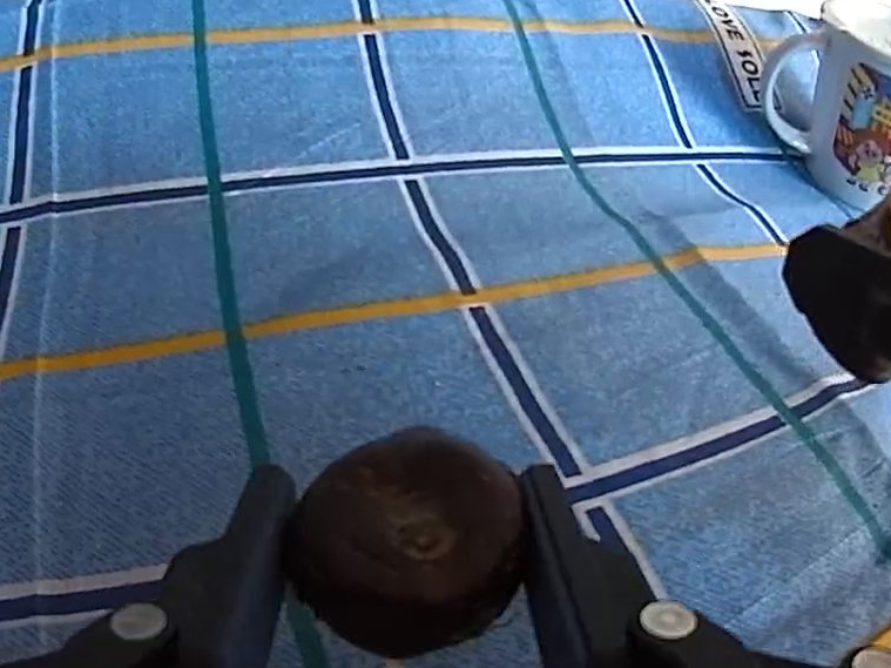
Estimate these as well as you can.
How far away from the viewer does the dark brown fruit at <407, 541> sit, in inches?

4.0 inches

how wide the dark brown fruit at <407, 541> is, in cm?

3.8 centimetres

